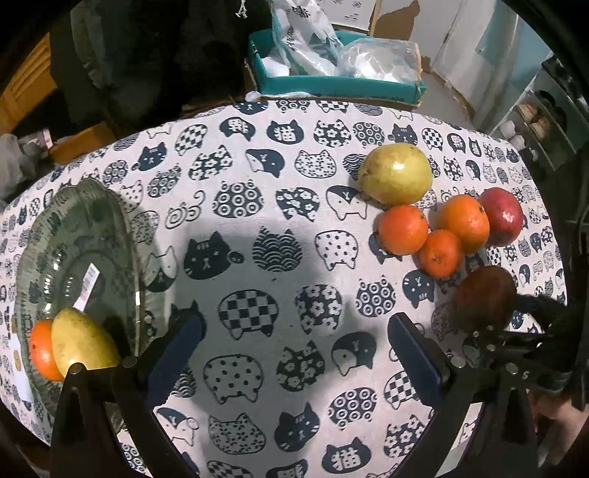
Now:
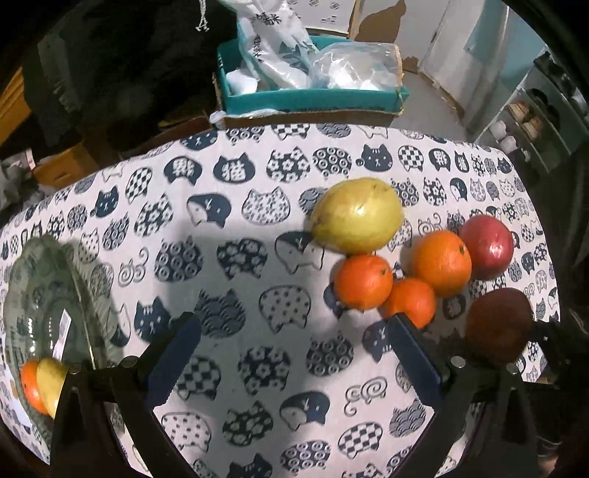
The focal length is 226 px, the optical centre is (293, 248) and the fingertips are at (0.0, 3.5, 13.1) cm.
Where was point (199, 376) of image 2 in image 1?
[256, 311]
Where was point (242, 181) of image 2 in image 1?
[292, 142]
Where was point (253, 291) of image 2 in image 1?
[309, 232]
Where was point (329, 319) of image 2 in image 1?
[374, 263]
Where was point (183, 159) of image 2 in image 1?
[238, 119]
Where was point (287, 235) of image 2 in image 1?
[336, 188]
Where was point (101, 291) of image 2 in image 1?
[141, 238]
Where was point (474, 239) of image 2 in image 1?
[490, 206]
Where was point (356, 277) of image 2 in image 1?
[399, 220]
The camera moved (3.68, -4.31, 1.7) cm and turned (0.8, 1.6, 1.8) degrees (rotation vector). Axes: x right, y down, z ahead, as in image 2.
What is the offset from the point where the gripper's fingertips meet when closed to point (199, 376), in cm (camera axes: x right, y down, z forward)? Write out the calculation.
In image 1: (256, 311)
Lens distortion: too large to triangulate
Depth by eye ≈ 12.8 cm
Right of the camera ≈ -6.4 cm
Down from the camera ≈ 8.9 cm
From the fingertips = (right, down, depth) - fingertips = (-6.4, 8.9, 12.8) - (0.0, 3.5, 13.1) = (-6.4, 5.4, -0.3) cm
Between the fingers? no
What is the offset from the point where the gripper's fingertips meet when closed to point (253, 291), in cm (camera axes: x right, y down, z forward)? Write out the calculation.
In image 1: (309, 232)
Lens distortion: small
With the camera's turn undone = (309, 232) rotated by (-0.8, -1.6, -1.8) degrees = (302, 235)
Disparity in y = 235 - 291 = -56 px
Pixels from centre = 235 - 248 = -13 px
Depth = (focal length × move down - pixels from centre × move ahead) / disparity = (226 × (-4.31) - (-13) × 1.7) / (-56) = (-974.06 - (-22.1)) / (-56) = -951.96 / (-56) = 17.0 cm
Right of the camera ≈ -3.0 cm
Down from the camera ≈ 3.4 cm
From the fingertips = (right, down, depth) - fingertips = (-3.0, 3.4, 17.0) - (0.0, 3.5, 13.1) = (-3.0, -0.1, 3.9) cm
Between the fingers? no
